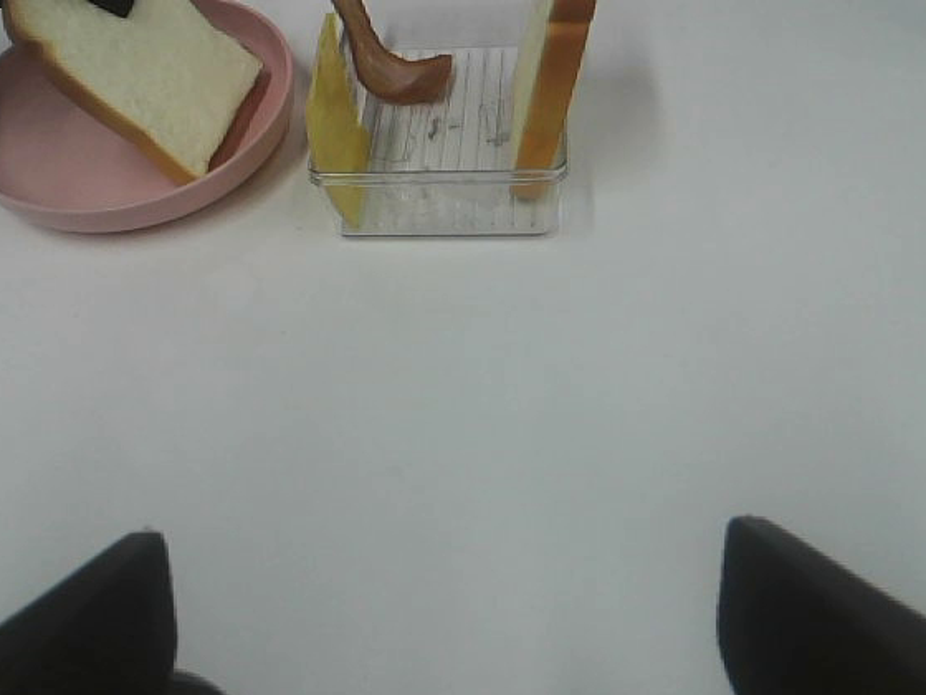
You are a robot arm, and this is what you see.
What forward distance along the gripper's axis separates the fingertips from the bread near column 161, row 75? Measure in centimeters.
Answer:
40.2 cm along the approach axis.
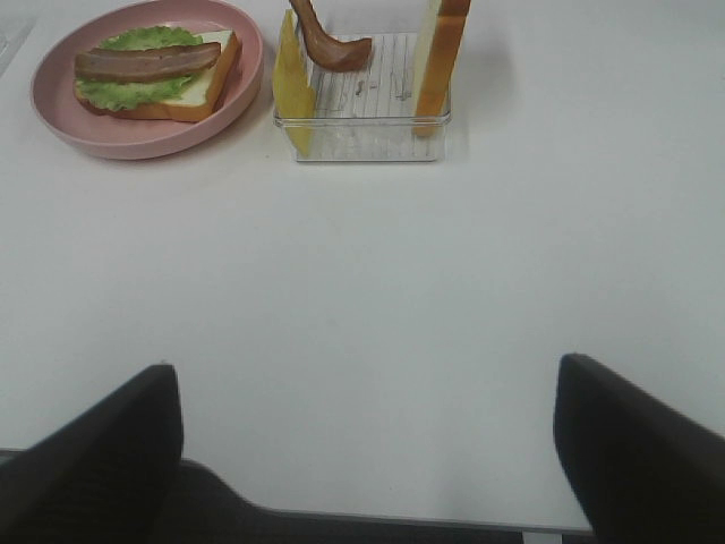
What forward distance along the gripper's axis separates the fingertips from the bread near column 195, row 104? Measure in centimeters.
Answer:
38.2 cm along the approach axis.
